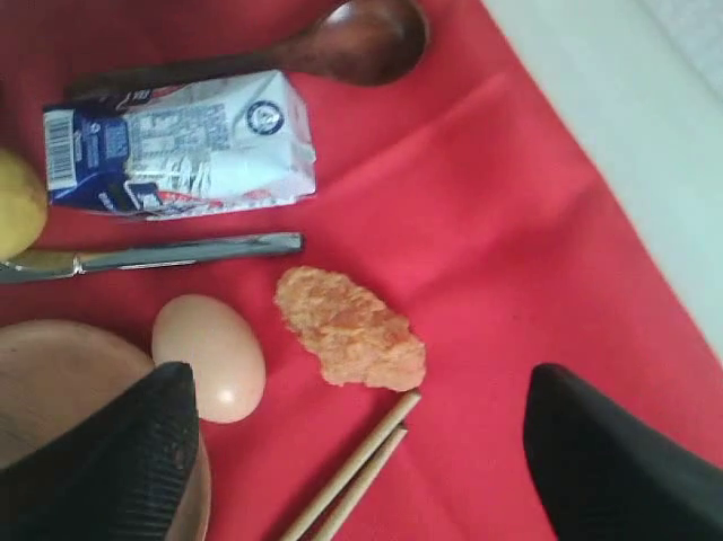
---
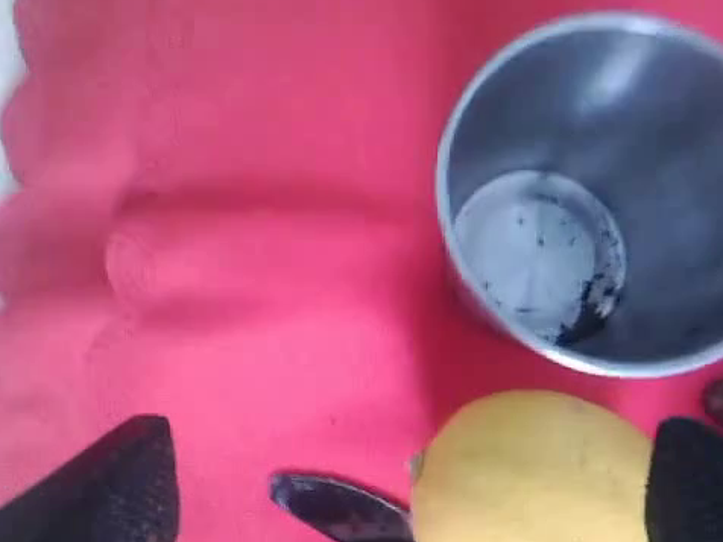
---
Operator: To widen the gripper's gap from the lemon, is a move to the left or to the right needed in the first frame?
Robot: right
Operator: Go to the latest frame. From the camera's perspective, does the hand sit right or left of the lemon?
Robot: left
